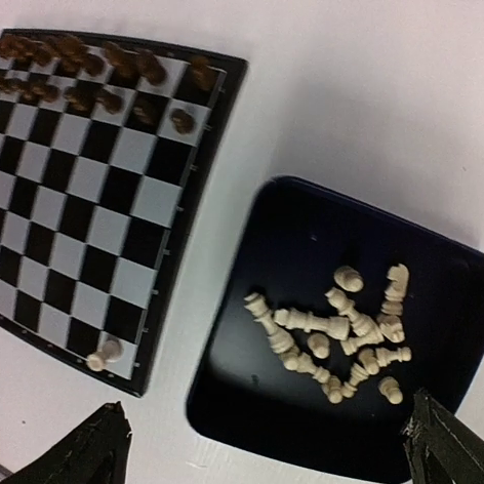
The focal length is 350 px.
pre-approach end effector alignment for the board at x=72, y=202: 15.6 cm left, 0.7 cm up
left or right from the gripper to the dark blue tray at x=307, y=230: right
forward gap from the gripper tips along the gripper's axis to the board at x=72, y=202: 18.5 cm
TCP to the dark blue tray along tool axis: 18.0 cm
